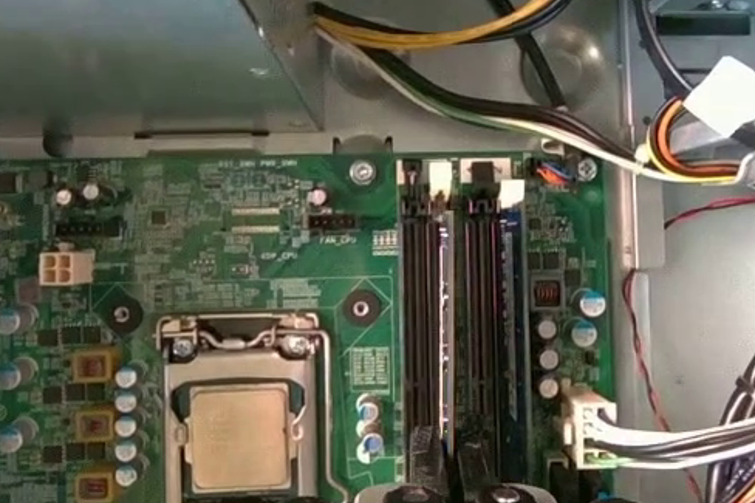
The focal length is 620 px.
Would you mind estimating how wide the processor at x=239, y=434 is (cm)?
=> 3.1
